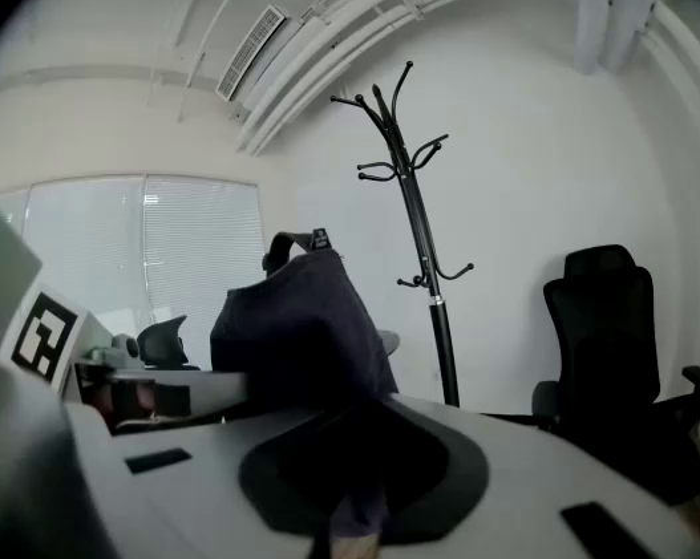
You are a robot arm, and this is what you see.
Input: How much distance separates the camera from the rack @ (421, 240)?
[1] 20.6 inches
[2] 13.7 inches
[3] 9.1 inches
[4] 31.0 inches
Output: 1
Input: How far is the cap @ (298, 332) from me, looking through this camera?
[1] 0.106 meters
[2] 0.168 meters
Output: 1
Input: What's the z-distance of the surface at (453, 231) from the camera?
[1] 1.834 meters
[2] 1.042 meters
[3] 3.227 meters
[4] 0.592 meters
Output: 2
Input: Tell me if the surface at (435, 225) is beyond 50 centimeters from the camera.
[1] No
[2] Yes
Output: 2
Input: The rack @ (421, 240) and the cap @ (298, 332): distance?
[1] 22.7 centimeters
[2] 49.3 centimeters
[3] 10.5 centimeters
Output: 2
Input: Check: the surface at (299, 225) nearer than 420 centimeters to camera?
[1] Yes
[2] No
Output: 1
